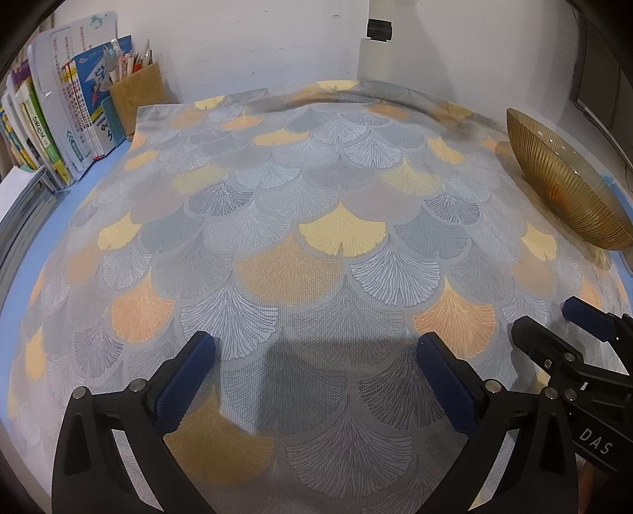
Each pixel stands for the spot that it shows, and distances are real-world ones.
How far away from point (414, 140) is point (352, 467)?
0.264 m

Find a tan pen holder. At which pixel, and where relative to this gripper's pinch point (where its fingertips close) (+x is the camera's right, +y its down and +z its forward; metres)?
(139, 95), offset (-0.262, -0.288, 0.094)

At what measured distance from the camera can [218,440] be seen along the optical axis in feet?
0.263

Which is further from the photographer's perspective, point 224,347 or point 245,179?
point 245,179

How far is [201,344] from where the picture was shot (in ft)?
0.306

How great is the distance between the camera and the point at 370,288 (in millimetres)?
126

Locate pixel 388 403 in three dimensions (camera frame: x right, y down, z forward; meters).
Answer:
(0.033, 0.061, 0.091)

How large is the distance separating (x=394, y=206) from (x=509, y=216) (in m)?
0.118

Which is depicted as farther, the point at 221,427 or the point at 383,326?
the point at 383,326

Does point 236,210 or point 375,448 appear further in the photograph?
point 236,210

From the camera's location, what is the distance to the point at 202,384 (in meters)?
0.095

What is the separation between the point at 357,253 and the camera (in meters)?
0.139

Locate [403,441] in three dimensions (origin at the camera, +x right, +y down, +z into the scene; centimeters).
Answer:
(3.9, 7.7, 8.0)

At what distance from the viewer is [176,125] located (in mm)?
265

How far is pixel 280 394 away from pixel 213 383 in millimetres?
32

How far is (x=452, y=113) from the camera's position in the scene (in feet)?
0.829

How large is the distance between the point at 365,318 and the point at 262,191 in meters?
0.118

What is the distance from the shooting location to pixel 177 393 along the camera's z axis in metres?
0.067
